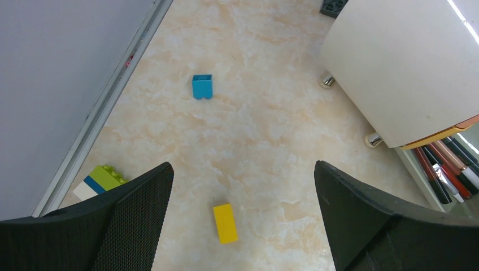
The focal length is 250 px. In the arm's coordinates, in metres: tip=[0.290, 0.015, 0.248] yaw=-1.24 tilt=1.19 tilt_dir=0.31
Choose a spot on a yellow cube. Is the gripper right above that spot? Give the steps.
Yellow cube: pixel (223, 211)
Spot straight below the gripper: (232, 196)
Offset right in the picture ~ -0.012 m
Offset up in the picture ~ -0.021 m
Picture right, in the arm's axes = (cos(yaw), sin(yaw)) = (cos(-1.24), sin(-1.24)) = (0.325, -0.946)
Picture up, in the arm's axes = (-sin(yaw), cos(yaw)) = (0.946, 0.325)
Move = offset right * picture right + offset up * picture up = -0.012 * (0.325, -0.946) + (-0.021) * (0.946, 0.325) = (-0.024, 0.005) m
Target = tip + move = (0.290, 0.015) + (-0.024, 0.005) = (0.266, 0.020) m
Distance to move = sqrt((-0.024)**2 + 0.005**2) = 0.025 m
Lined up (within 0.02 m)? 0.025 >= 0.02, so no
